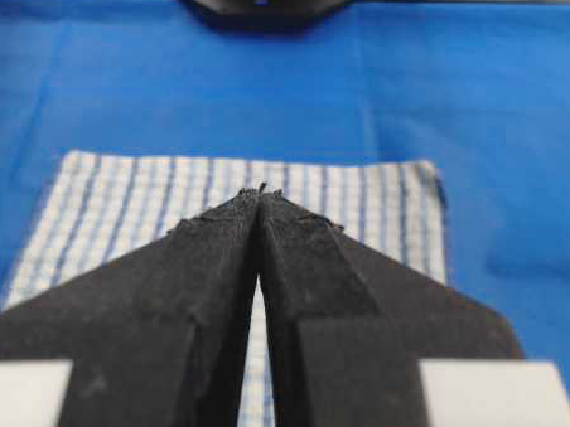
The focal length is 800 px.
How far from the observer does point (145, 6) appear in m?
0.680

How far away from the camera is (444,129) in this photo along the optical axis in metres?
0.606

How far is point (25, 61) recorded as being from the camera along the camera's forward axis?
2.108ft

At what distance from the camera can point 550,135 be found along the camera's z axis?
0.598 meters

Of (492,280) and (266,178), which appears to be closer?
(492,280)

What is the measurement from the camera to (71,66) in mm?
641

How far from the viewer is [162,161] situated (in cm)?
56.0

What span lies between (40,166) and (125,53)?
14.9cm

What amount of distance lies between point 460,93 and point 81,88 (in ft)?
0.985

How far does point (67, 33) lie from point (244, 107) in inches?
6.78

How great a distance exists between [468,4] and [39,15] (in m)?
0.374

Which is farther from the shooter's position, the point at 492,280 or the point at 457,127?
the point at 457,127

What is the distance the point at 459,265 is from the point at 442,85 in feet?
1.732

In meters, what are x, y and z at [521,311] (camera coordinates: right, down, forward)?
(0.033, 0.014, 0.116)

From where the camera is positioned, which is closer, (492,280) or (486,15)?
(492,280)

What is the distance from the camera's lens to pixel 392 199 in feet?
1.790

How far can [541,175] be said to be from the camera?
22.38 inches

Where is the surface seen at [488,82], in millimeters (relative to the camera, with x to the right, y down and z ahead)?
(164, -106, 651)

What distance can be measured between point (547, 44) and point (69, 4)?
0.407 m

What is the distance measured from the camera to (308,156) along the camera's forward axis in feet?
1.891

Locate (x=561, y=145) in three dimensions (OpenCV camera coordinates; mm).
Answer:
(201, -50, 589)
